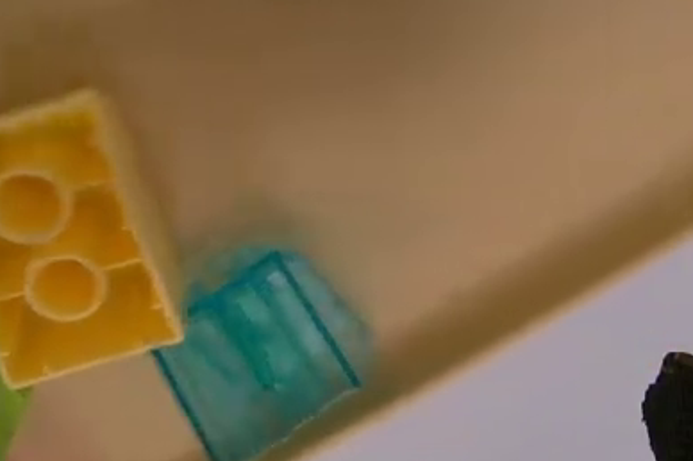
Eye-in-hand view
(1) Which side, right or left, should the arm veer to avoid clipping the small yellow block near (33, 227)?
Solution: Right.
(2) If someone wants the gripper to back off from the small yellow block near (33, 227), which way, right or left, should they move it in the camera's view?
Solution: Right.
